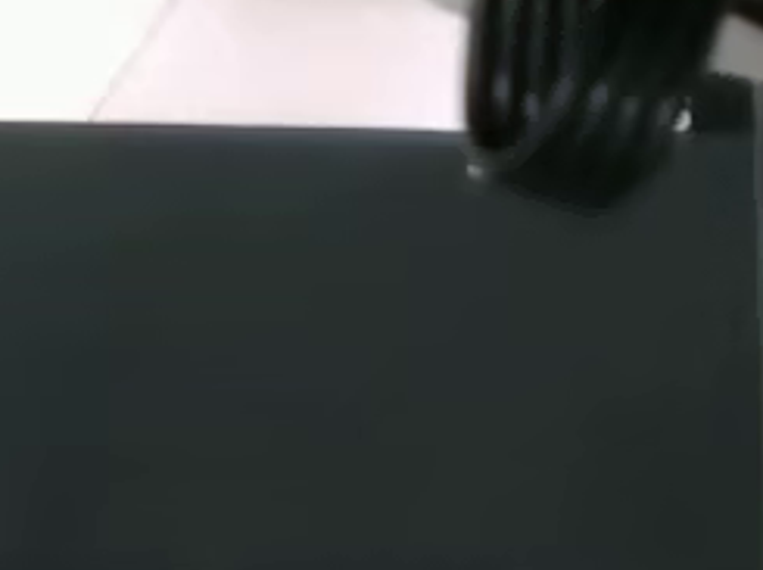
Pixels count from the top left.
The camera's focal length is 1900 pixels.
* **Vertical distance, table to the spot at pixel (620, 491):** 0.0 inches
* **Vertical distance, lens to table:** 16.1 inches
